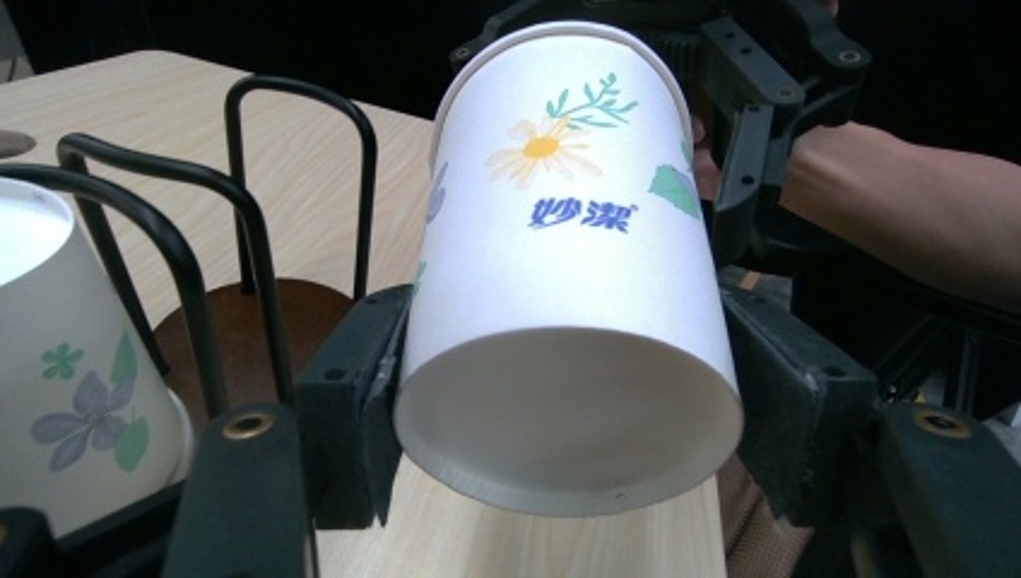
1. how wide the white paper cup @ (x=569, y=408) is (cm)? Tell me briefly.
Best guess: 4.5 cm.
2. Can u tell how long the white paper cup @ (x=569, y=408) is
In cm, please. Tell me briefly.
8.8 cm or so.
3. i need the depth for the white paper cup @ (x=569, y=408)
In cm, please. Tell me briefly.
That's 7.3 cm.
